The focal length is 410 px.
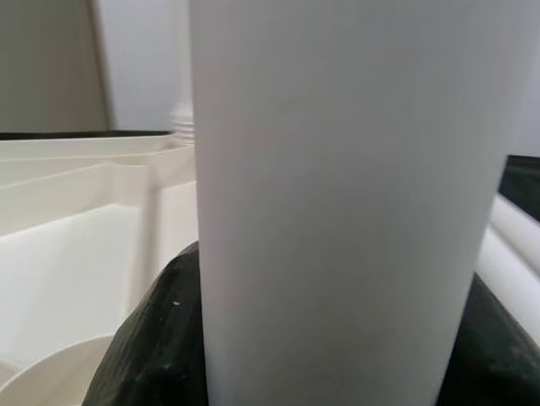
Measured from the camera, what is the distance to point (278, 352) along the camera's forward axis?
0.176 ft

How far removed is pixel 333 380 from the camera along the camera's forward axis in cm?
5.4

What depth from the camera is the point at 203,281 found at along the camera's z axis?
5.8cm

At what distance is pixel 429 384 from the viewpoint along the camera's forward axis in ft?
0.184

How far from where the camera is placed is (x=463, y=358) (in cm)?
5.5

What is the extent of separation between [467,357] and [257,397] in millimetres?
29

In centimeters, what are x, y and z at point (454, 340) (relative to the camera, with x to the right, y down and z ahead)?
(2.6, 1.9, 5.7)

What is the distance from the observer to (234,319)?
5.4 cm

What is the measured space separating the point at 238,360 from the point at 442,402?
0.029m

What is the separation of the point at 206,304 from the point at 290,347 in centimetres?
1.3

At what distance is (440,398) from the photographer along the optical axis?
0.188ft

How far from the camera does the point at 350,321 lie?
5.3cm

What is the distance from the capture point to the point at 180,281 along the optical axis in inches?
2.55

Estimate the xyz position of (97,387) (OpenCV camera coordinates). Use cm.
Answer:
(-2.4, 2.5, 5.6)

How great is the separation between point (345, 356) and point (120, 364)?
1.19 inches

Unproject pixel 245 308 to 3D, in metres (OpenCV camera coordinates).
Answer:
(-0.003, 0.014, 0.053)
